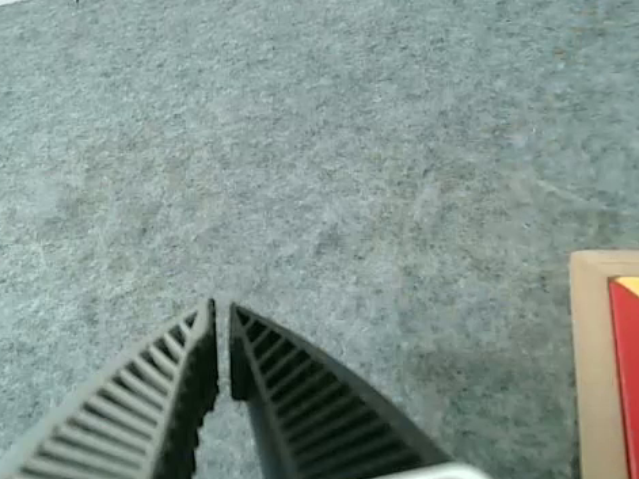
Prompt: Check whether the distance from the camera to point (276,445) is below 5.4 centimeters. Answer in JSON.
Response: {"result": false}

